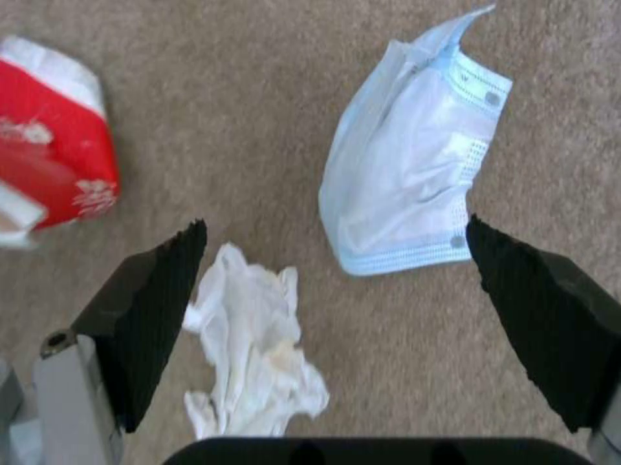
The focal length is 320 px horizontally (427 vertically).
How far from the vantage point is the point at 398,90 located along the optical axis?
152 millimetres

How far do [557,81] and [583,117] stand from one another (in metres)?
0.021

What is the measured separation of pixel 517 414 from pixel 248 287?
0.563ft

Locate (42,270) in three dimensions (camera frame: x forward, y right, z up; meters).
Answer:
(0.210, -0.181, -0.020)

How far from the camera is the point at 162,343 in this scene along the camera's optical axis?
9.0 cm

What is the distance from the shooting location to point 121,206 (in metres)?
0.201

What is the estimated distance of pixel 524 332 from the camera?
0.311 ft

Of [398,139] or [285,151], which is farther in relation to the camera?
[285,151]

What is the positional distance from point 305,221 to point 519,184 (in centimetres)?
12.6

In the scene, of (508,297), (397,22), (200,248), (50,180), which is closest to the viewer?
(508,297)

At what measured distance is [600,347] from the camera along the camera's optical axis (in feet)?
0.233

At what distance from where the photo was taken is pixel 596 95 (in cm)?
17.4

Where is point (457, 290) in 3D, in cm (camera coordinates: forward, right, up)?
(18.7, 8.7, -2.7)

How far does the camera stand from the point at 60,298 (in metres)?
0.210

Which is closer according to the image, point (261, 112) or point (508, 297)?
point (508, 297)

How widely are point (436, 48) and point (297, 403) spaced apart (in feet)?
0.493

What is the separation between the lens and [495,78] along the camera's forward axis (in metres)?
0.172
